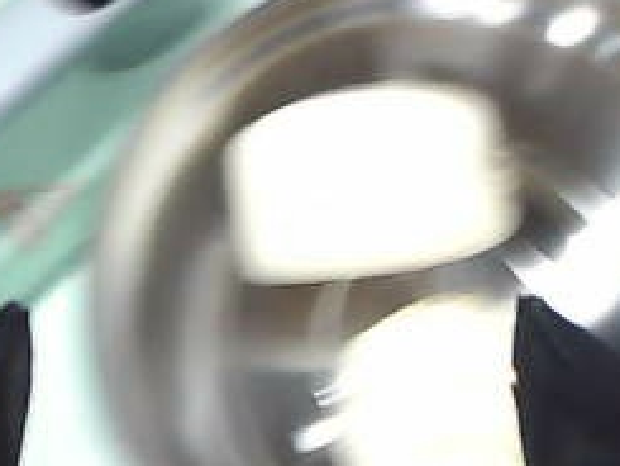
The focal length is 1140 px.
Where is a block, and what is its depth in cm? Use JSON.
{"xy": [365, 178], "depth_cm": 24.7}
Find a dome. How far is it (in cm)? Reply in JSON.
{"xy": [428, 424], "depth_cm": 23.0}
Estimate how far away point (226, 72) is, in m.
0.25
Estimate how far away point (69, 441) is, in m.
0.29
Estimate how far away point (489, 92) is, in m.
0.27
